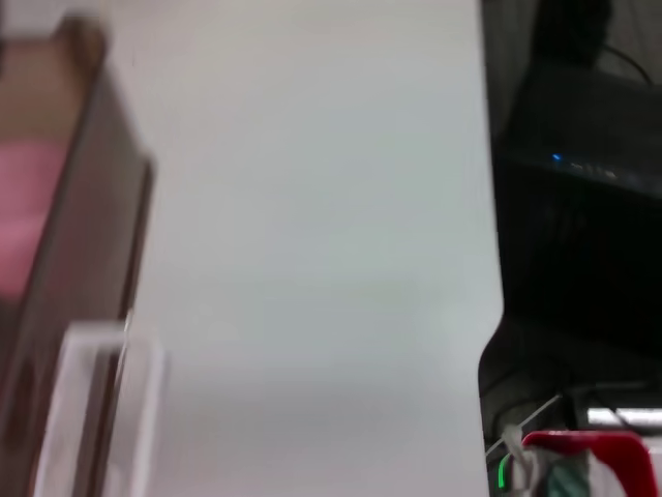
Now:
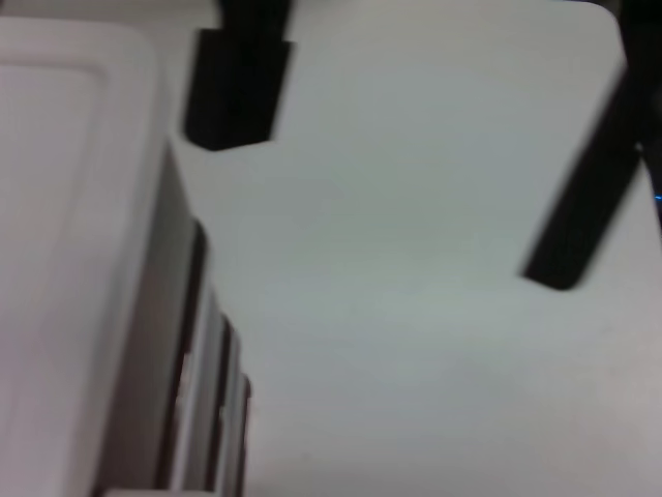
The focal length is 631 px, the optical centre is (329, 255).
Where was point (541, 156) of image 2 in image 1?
[377, 114]
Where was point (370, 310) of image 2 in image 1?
[213, 252]
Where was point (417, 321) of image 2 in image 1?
[254, 259]
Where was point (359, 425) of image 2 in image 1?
[196, 347]
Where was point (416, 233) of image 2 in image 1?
[259, 185]
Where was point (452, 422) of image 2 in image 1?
[277, 341]
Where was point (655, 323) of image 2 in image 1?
[461, 250]
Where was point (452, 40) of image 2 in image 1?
[304, 15]
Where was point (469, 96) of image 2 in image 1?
[316, 64]
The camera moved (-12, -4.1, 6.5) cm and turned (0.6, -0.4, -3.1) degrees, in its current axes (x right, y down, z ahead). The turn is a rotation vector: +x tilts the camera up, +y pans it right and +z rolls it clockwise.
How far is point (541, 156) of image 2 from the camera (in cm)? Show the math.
Match in image 1: (377, 114)
Lens distortion: small
With the camera's turn undone = (377, 114) rotated by (-0.6, 0.4, 3.1) degrees = (389, 124)
Parallax in x = 389 - 541 = -152 px
Pixels from centre = 389 - 329 = 60 px
Depth = (focal length × move right - pixels from centre × move ahead) / parallax = (631 × (-12) - 60 × 6.5) / (-152) = (-7572 - 390) / (-152) = -7962 / (-152) = 52.4 cm
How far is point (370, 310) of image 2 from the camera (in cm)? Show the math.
Match in image 1: (213, 252)
Lens distortion: small
With the camera's turn undone = (213, 252) rotated by (-0.6, 0.4, 3.1) degrees = (218, 252)
Parallax in x = 218 - 370 = -152 px
Pixels from centre = 218 - 329 = -111 px
Depth = (focal length × move right - pixels from centre × move ahead) / parallax = (631 × (-12) - (-111) × 6.5) / (-152) = (-7572 - (-721.5)) / (-152) = -6850.5 / (-152) = 45.1 cm
